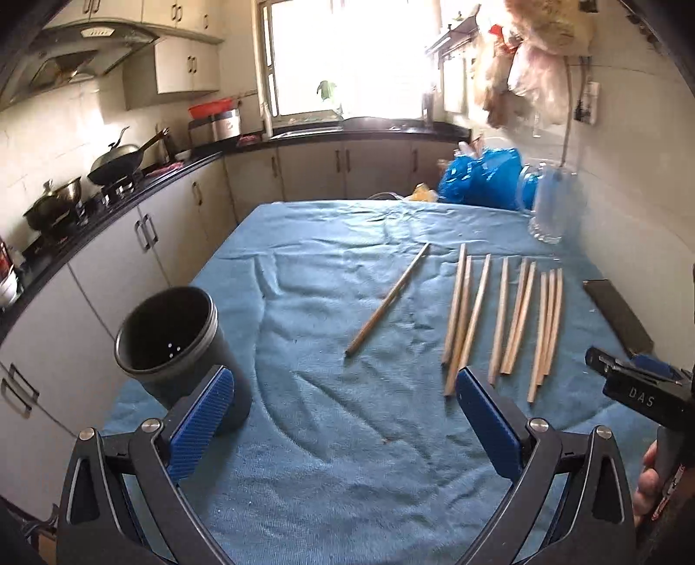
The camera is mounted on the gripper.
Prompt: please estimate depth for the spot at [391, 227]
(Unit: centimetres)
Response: Maybe 45.2 cm.

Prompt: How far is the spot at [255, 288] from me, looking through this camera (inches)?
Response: 13.2 in, roughly.

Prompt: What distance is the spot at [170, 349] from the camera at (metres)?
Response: About 0.182 m.

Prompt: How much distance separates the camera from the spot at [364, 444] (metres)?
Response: The depth is 0.178 m.

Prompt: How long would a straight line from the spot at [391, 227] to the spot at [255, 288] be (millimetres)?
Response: I'd say 253 mm.

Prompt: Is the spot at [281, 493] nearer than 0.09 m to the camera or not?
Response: nope

